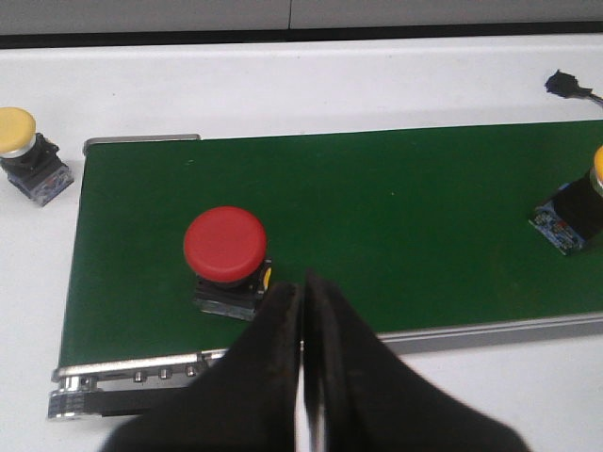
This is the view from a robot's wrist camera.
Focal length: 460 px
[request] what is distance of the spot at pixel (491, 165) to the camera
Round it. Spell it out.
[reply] thirteen inches
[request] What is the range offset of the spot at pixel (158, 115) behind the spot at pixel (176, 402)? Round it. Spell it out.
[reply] fourteen inches
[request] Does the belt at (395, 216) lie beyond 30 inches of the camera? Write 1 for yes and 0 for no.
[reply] 0
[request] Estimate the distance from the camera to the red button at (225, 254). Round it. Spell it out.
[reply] nine inches
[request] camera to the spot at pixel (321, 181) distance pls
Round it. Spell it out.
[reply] thirteen inches
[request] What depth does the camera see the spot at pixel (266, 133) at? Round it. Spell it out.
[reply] seventeen inches
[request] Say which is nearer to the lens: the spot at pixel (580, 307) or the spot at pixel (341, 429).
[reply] the spot at pixel (341, 429)
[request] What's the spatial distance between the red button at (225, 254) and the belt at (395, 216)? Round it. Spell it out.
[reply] five inches
